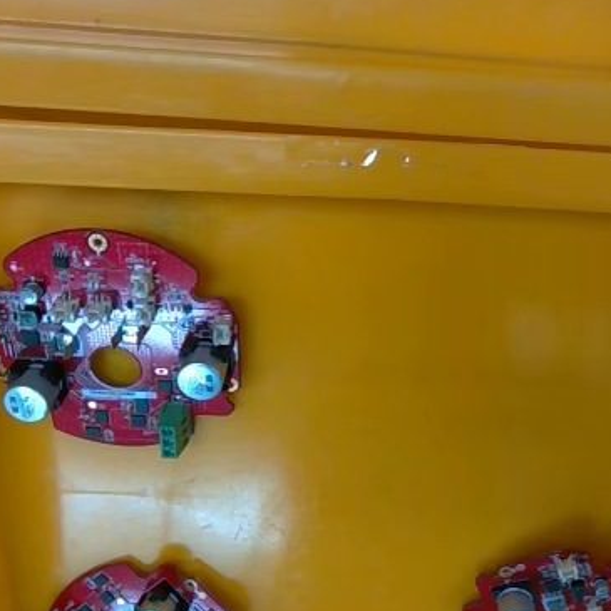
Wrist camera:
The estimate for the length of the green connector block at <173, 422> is 2.0 cm.
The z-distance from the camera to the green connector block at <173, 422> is 24.1 cm.
